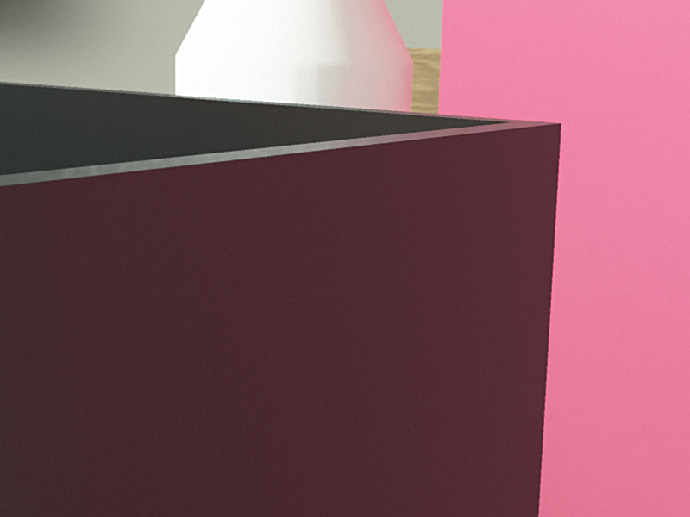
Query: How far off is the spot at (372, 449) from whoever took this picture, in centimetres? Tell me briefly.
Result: About 30.4 centimetres.
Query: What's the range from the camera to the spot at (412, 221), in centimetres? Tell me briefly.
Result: Maybe 30.6 centimetres.
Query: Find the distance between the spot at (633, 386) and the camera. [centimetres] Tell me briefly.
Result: Approximately 74.0 centimetres.
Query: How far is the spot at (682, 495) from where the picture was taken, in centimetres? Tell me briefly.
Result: 70.5 centimetres, roughly.
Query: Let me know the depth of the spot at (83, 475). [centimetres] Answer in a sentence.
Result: The camera is 22.6 centimetres from the spot at (83, 475).
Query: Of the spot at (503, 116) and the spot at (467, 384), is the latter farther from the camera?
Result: no
